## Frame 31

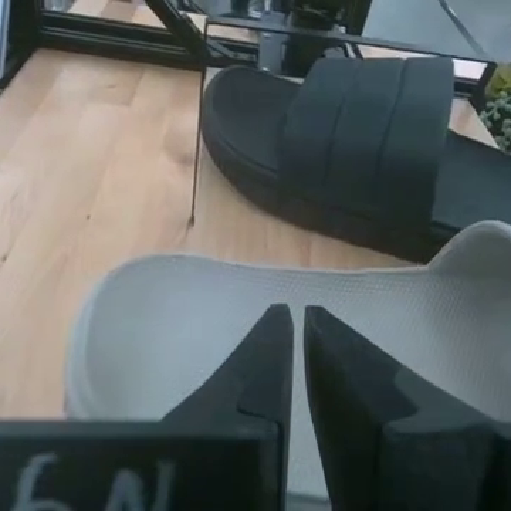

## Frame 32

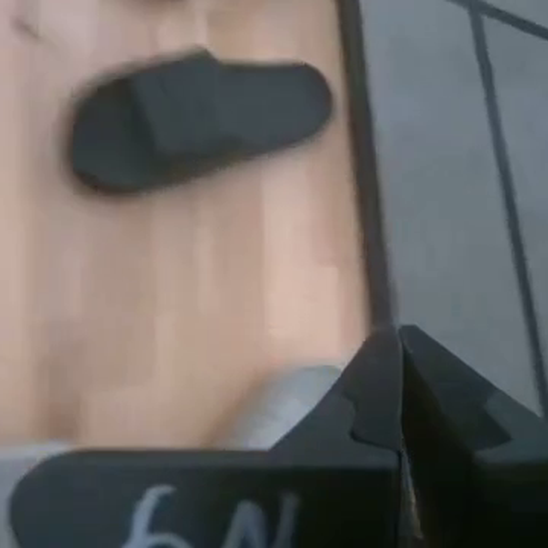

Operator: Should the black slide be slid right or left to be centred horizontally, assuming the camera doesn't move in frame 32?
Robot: Right.
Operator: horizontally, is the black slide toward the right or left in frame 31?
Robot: Right.
